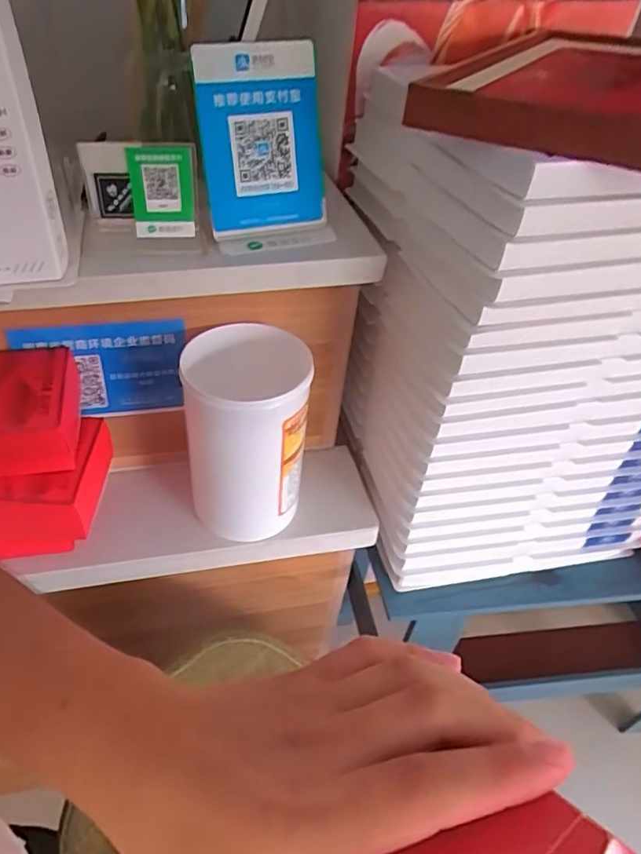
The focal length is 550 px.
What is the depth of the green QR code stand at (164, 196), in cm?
48.1
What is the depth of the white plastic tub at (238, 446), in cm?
61.2
